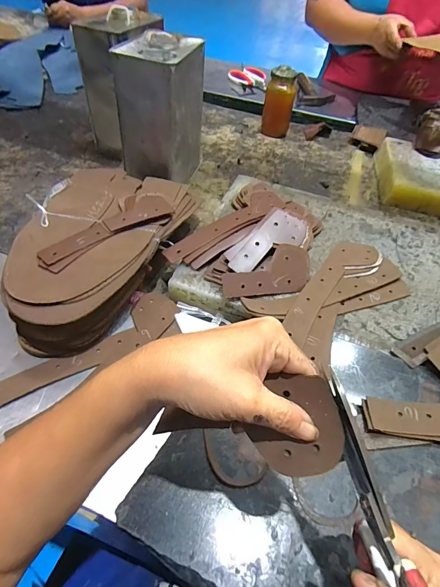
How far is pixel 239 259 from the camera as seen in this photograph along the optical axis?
0.47 m

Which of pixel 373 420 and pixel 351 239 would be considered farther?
pixel 351 239

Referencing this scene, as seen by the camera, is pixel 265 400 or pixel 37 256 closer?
pixel 265 400

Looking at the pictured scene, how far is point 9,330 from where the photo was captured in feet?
1.50

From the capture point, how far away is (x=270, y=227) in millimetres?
482

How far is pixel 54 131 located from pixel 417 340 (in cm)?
83.7

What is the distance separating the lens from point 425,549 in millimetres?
215

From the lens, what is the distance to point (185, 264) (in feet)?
1.61

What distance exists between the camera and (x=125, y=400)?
0.20 metres

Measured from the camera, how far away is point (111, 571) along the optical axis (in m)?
0.37

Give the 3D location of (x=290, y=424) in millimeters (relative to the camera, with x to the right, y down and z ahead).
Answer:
(41, 76, 203)

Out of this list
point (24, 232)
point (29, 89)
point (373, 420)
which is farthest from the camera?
point (29, 89)

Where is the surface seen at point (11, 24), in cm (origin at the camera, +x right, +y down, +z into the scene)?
(-64.3, -82.8, 107.5)

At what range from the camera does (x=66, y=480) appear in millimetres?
223

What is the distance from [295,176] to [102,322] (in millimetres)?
526

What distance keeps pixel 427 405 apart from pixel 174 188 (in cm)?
46.0

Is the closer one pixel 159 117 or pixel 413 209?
pixel 159 117

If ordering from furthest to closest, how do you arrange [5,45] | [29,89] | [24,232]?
1. [5,45]
2. [29,89]
3. [24,232]

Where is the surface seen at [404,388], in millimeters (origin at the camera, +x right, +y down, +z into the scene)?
(202, 104, 381)

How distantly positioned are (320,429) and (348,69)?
1.12m

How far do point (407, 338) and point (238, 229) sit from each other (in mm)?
264

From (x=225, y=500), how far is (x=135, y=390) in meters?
0.17

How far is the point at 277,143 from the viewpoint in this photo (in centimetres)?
85.2
